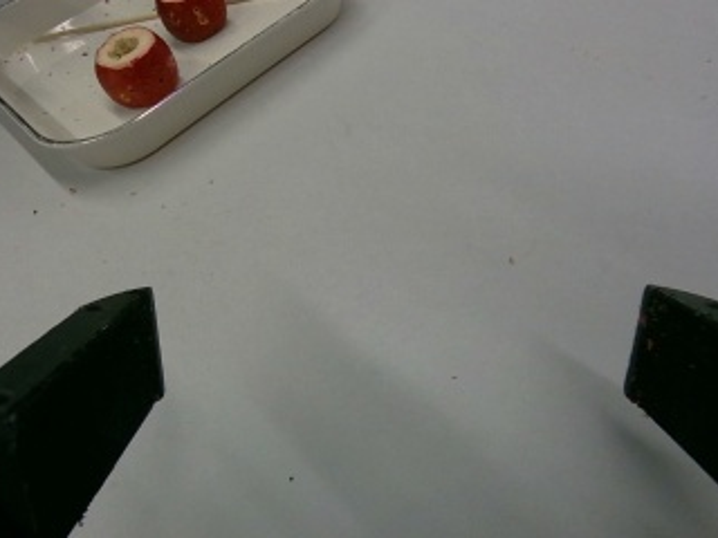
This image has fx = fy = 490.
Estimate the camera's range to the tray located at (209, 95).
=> 0.182 m
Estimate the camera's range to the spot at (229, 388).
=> 0.123 m
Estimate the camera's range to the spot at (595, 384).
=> 0.110 m
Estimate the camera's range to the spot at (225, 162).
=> 0.173 m
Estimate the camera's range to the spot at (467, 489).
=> 0.101 m
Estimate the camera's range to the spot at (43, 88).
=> 0.218 m
